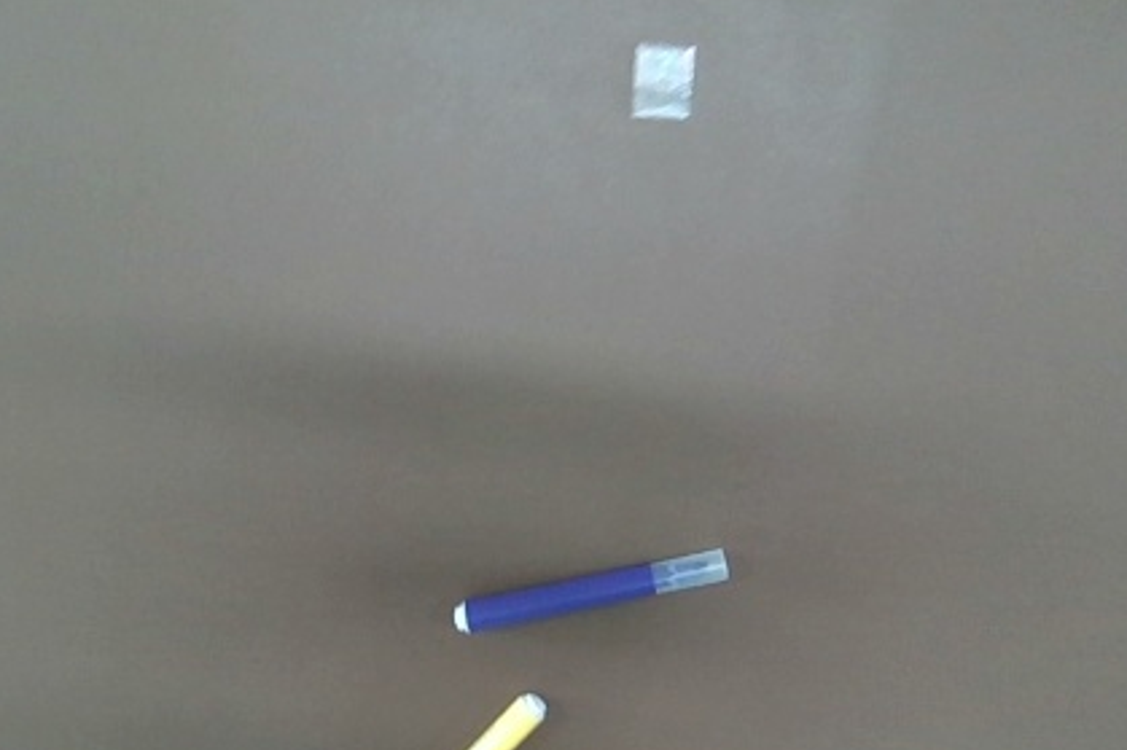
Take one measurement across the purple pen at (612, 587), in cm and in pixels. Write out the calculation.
True span ≈ 13.2 cm
Edges: (456, 619), (725, 564)
Span in pixels = √((725 − 456)² + (619 − 564)²) = 275 px
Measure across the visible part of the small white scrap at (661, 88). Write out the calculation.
True span ≈ 3.1 cm
Edges: (659, 118), (666, 43)
Span in pixels = √((666 − 659)² + (118 − 43)²) = 75 px
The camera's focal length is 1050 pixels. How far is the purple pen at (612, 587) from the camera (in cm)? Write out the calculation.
Depth = focal length × true span ÷ span in pixels = 1050 × 13.2 ÷ 275 = 50.4 cm
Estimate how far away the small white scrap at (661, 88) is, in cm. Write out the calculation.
Depth = focal length × true span ÷ span in pixels = 1050 × 3.1 ÷ 75 = 43.4 cm
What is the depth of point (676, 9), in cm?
44.2
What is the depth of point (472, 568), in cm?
50.4
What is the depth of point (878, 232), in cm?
46.4
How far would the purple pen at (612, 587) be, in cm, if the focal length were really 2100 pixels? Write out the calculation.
Depth = focal length × true span ÷ span in pixels = 2100 × 13.2 ÷ 275 = 100.8 cm
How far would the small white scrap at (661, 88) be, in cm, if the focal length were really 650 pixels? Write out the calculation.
Depth = focal length × true span ÷ span in pixels = 650 × 3.1 ÷ 75 = 26.9 cm
